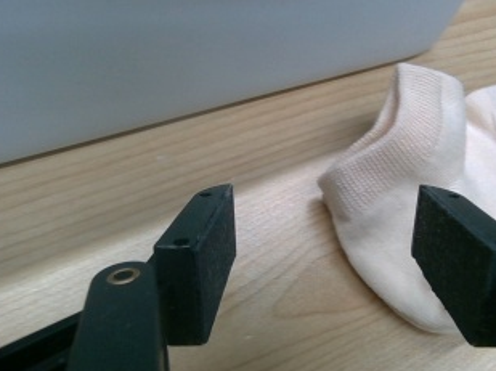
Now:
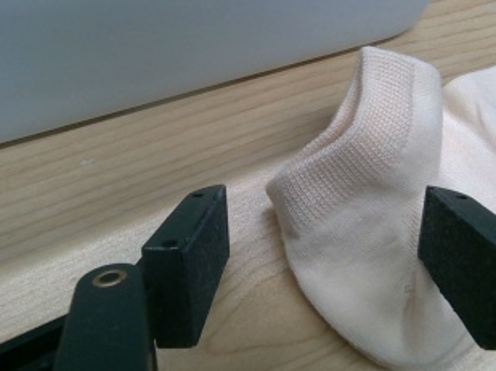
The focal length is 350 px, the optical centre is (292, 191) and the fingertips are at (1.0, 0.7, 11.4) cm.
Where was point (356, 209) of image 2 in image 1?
[396, 197]
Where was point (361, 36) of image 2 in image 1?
[388, 54]
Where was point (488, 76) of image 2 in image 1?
out of view
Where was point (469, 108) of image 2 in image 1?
[485, 117]
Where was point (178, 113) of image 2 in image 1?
[235, 117]
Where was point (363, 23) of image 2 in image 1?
[391, 43]
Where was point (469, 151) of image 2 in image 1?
[487, 153]
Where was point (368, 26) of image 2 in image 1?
[395, 46]
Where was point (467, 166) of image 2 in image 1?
[486, 165]
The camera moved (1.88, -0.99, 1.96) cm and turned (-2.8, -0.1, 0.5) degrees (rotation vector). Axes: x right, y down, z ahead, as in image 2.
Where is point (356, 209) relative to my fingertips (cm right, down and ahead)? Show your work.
In image 1: (396, 197)
Lens distortion: small
Corrected for the turn = (396, 197) rotated by (2.8, 0.1, -0.5) degrees = (397, 179)
Disparity in x = 397 - 356 = 41 px
Pixels from centre = 397 - 292 = 105 px
Depth = (focal length * move right - pixels from centre * move ahead) / disparity = (350 * 1.88 - 105 * 1.96) / 41 = (658 - 205.8) / 41 = 452.2 / 41 = 11.0 cm
Right of the camera = (x - centre x) * depth / focal length = (356 - 292) * 11.0 / 350 = 2.0 cm
Down from the camera = (y - centre y) * depth / focal length = (209 - 191) * 11.0 / 350 = 0.6 cm
From the fingertips = (right, down, depth) - fingertips = (2.0, 0.6, 11.0) - (1.0, 0.7, 11.4) = (1.0, -0.1, -0.4) cm
Between the fingers? yes
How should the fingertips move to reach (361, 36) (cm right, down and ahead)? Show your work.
In image 1: (388, 54)
Lens distortion: small
Corrected for the turn = (388, 54) rotated by (2.8, 0.1, -0.5) degrees = (389, 33)
Disparity in x = 389 - 361 = 28 px
Pixels from centre = 389 - 292 = 97 px
Depth = (focal length * move right - pixels from centre * move ahead) / disparity = (350 * 1.88 - 97 * 1.96) / 28 = (658 - 190.12) / 28 = 467.88 / 28 = 16.7 cm
Right of the camera = (x - centre x) * depth / focal length = (361 - 292) * 16.7 / 350 = 3.3 cm
Down from the camera = (y - centre y) * depth / focal length = (36 - 191) * 16.7 / 350 = -7.4 cm
From the fingertips = (right, down, depth) - fingertips = (3.3, -7.4, 16.7) - (1.0, 0.7, 11.4) = (2.3, -8.1, 5.3) cm
Between the fingers? no
